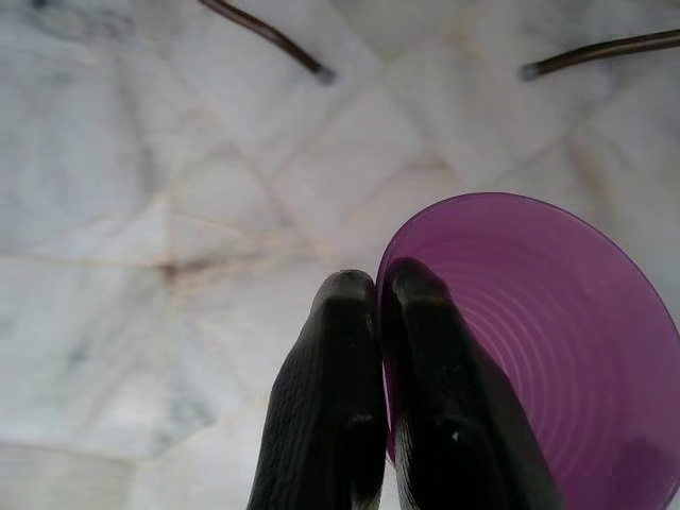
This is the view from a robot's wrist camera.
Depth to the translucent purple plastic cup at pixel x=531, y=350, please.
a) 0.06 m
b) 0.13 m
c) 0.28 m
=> b)
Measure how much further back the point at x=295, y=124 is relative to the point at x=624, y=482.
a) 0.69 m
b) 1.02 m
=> a)
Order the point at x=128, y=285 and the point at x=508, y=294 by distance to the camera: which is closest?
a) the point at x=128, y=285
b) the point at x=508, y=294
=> b)
